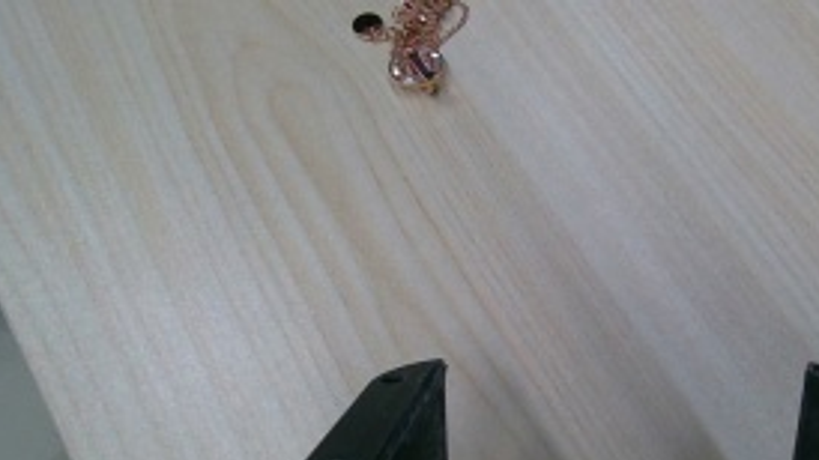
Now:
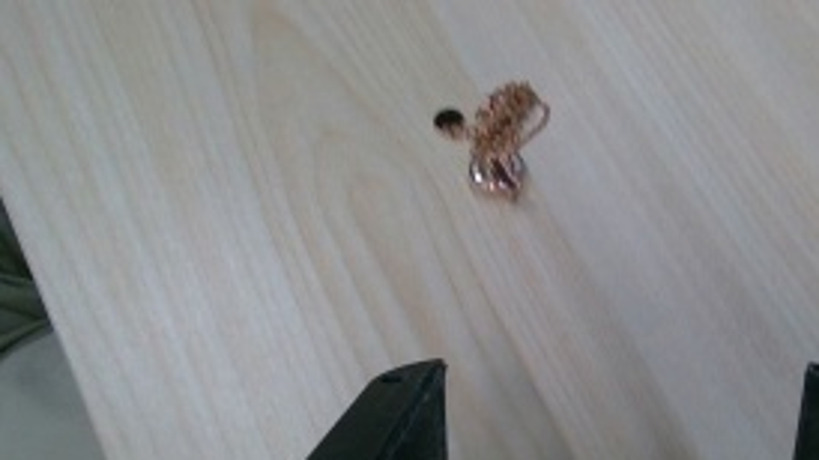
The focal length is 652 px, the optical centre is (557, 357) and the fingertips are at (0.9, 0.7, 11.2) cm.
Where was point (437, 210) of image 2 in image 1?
[359, 109]
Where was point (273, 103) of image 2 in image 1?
[190, 17]
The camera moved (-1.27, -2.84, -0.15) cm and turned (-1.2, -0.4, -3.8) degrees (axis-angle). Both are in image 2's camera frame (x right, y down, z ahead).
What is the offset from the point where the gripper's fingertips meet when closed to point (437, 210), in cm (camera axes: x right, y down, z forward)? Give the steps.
Same point in image 1: (359, 109)
Lens distortion: small
Without the rotation = (359, 109) rotated by (1.2, 0.4, 3.8) degrees = (380, 81)
Disparity in y = 81 - 210 = -129 px
Pixels from centre = 81 - 357 = -276 px
Depth = (focal length * move down - pixels from centre * move ahead) / disparity = (652 * (-2.84) - (-276) * (-0.15)) / (-129) = (-1851.68 - 41.4) / (-129) = -1893.08 / (-129) = 14.7 cm
Right of the camera = (x - centre x) * depth / focal length = (437 - 557) * 14.7 / 652 = -2.7 cm
Down from the camera = (y - centre y) * depth / focal length = (210 - 357) * 14.7 / 652 = -3.3 cm
From the fingertips = (right, down, depth) - fingertips = (-2.7, -3.3, 14.7) - (0.9, 0.7, 11.2) = (-3.6, -4.0, 3.5) cm
Between the fingers? no
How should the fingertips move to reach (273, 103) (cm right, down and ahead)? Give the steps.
Same point in image 1: (190, 17)
Lens distortion: small
Without the rotation = (190, 17) rotated by (1.2, 0.4, 3.8) degrees = (216, -23)
Disparity in y = -23 - 103 = -126 px
Pixels from centre = -23 - 357 = -380 px
Depth = (focal length * move down - pixels from centre * move ahead) / disparity = (652 * (-2.84) - (-380) * (-0.15)) / (-126) = (-1851.68 - 57) / (-126) = -1908.68 / (-126) = 15.1 cm
Right of the camera = (x - centre x) * depth / focal length = (273 - 557) * 15.1 / 652 = -6.6 cm
Down from the camera = (y - centre y) * depth / focal length = (103 - 357) * 15.1 / 652 = -5.9 cm
From the fingertips = (right, down, depth) - fingertips = (-6.6, -5.9, 15.1) - (0.9, 0.7, 11.2) = (-7.5, -6.6, 3.9) cm
Between the fingers? no
